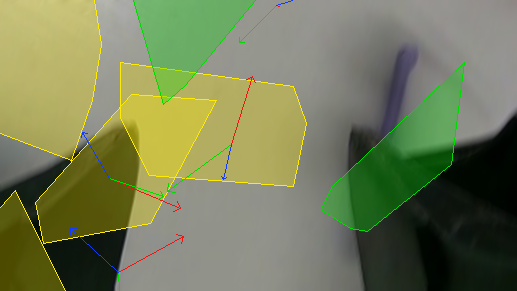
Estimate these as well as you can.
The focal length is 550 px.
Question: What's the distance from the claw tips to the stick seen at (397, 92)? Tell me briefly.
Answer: Approximately 0.252 metres.

